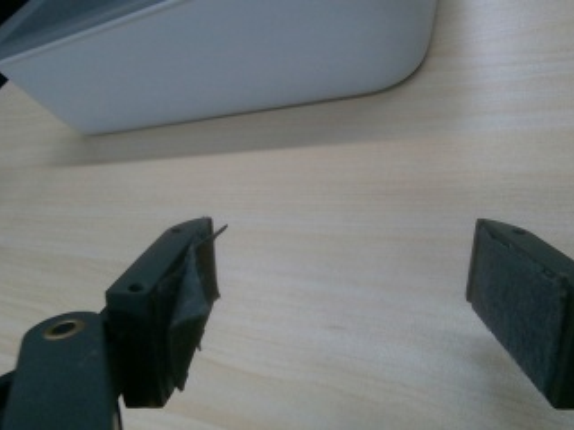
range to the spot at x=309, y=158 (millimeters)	209
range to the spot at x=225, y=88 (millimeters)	237
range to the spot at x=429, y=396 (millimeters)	123
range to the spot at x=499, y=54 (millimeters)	191
